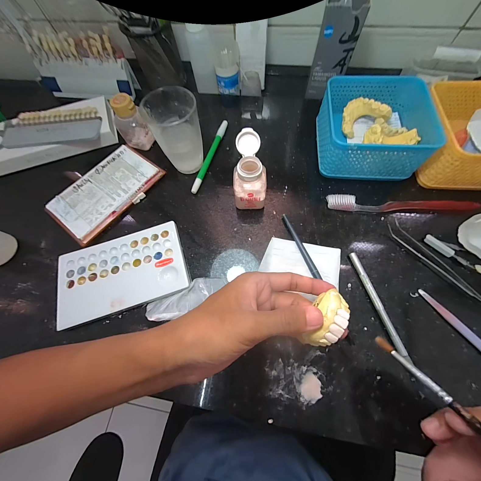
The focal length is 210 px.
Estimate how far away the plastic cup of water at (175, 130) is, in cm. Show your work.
Edges: (151, 91), (198, 171)
Actual size ≈ 12.8 cm
Size in the image = √((198 - 151)² + (171 - 91)²) = 93 px
Distance = focal length × actual size / size in the image = 210 × 12.8 / 93 = 28.9 cm
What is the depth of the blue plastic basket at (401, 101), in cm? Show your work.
Edges: (315, 129), (443, 129)
Actual size ≈ 18.2 cm
Size in the image = 443 - 315 = 128 px
Distance = focal length × actual size / size in the image = 210 × 18.2 / 128 = 29.9 cm
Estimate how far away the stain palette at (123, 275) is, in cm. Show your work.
Edges: (57, 294), (183, 254)
Actual size ≈ 16.6 cm
Size in the image = √((183 - 57)² + (294 - 254)²) = 132 px
Distance = focal length × actual size / size in the image = 210 × 16.6 / 132 = 26.4 cm
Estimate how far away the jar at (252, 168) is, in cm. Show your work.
Edges: (250, 127), (250, 210)
Actual size ≈ 10.7 cm
Size in the image = 210 - 127 = 83 px
Distance = focal length × actual size / size in the image = 210 × 10.7 / 83 = 27.1 cm
